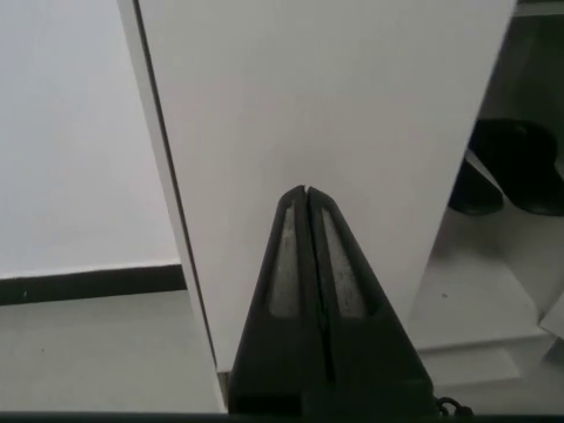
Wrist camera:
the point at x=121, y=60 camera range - 479 mm
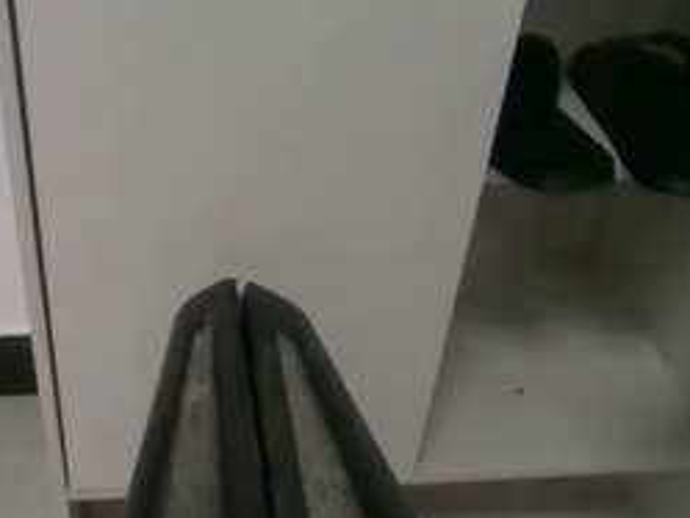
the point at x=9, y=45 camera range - 386 mm
